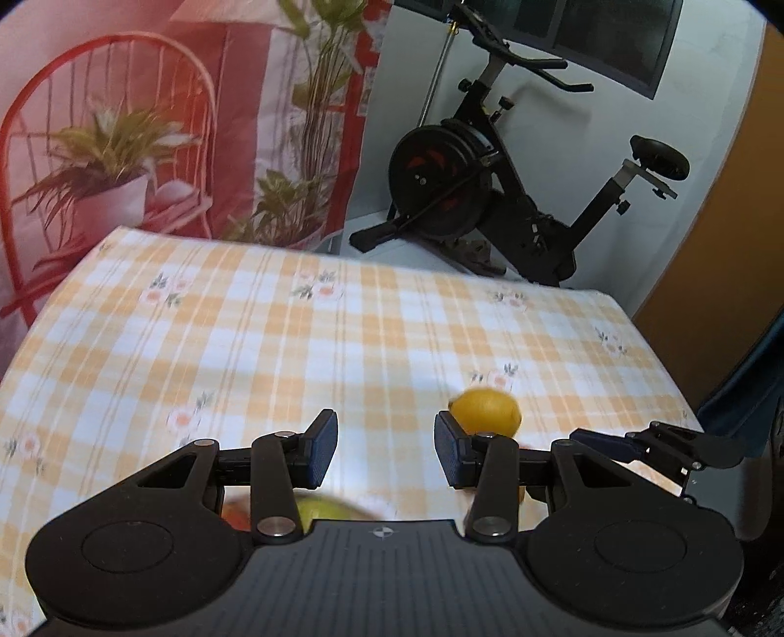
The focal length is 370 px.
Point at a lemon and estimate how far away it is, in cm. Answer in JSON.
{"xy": [480, 407], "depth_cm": 29.6}
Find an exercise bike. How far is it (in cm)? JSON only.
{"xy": [442, 166], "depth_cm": 127.2}
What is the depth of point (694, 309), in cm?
63.9
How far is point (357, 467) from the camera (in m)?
0.29
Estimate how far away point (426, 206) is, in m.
1.40
